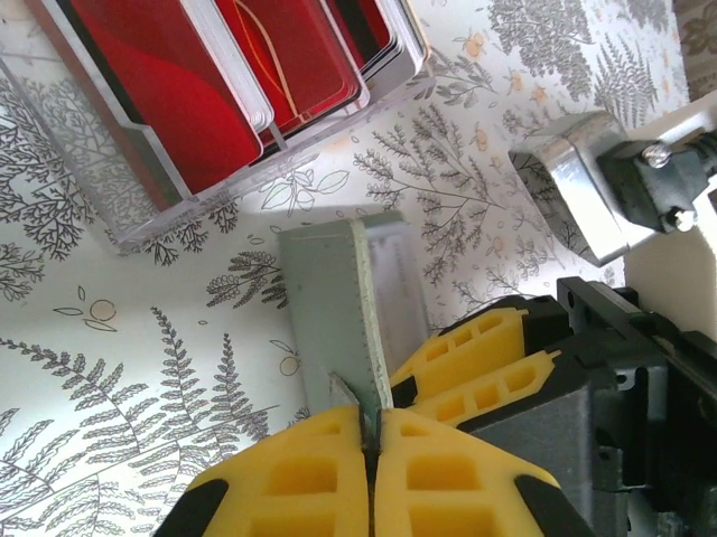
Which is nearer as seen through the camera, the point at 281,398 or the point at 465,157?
the point at 281,398

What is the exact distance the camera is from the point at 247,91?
0.124m

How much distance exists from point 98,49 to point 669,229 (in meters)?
0.160

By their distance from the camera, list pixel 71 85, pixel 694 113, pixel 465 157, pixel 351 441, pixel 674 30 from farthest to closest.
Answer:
1. pixel 674 30
2. pixel 465 157
3. pixel 71 85
4. pixel 694 113
5. pixel 351 441

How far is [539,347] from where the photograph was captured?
16.3 centimetres

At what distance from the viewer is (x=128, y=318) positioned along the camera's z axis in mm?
150

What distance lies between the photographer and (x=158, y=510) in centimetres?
15.0

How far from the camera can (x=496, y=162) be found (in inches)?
11.29

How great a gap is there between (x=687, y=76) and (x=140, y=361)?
751 millimetres

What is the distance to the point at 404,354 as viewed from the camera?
7.82 inches

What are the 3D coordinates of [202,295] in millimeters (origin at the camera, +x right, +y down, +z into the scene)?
(-61, 10, 166)

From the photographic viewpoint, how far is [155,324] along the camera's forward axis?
6.11 inches

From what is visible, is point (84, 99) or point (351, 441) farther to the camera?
point (84, 99)

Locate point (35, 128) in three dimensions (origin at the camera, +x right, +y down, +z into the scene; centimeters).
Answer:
(-10.4, -4.5, 13.7)

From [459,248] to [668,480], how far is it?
15.6cm

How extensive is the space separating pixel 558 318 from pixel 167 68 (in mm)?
152

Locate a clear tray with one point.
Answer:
(134, 218)

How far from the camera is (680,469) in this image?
116 millimetres
